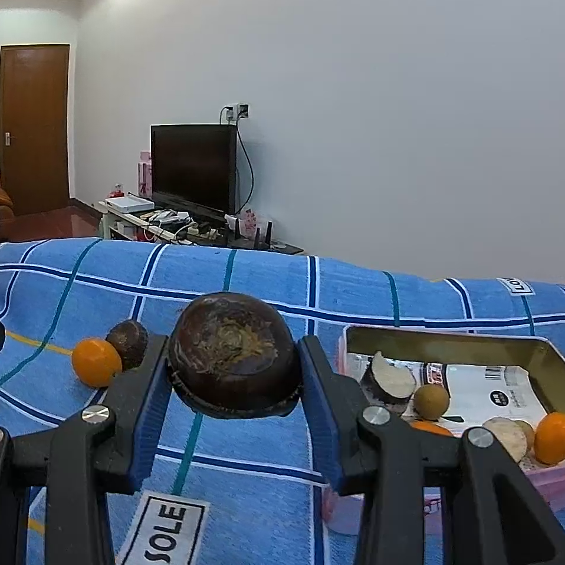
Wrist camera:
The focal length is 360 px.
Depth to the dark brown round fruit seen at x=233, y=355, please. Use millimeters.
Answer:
The depth is 104 millimeters.
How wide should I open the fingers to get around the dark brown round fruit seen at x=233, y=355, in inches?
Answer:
Approximately 1.6 inches.
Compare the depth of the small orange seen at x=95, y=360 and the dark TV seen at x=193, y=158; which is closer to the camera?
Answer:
Going with the small orange.
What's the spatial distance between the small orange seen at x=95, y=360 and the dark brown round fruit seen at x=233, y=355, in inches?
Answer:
Somewhere around 7.1 inches.
